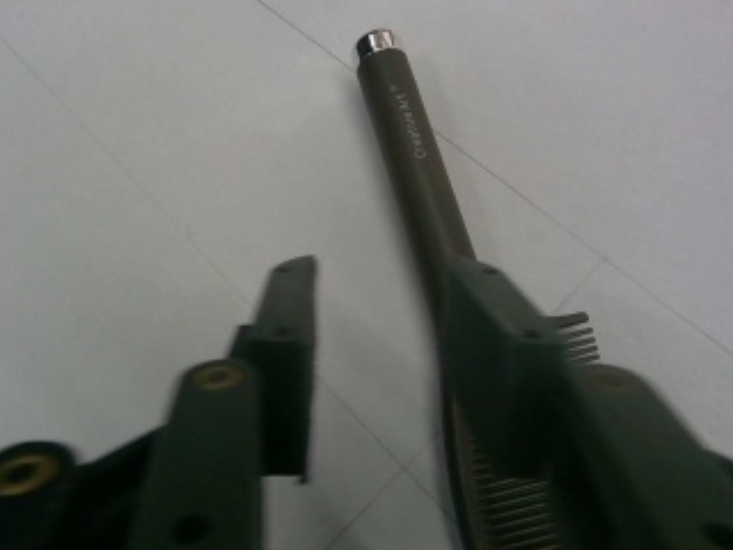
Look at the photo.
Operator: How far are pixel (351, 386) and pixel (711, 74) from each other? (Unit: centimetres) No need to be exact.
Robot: approx. 17 centimetres
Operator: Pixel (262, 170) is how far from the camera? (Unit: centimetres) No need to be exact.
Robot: approx. 19 centimetres
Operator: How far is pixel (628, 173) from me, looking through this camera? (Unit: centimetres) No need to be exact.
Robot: approx. 17 centimetres
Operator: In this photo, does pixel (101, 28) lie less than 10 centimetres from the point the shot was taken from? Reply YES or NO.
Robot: NO
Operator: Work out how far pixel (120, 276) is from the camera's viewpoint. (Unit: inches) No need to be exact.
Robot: approx. 7 inches
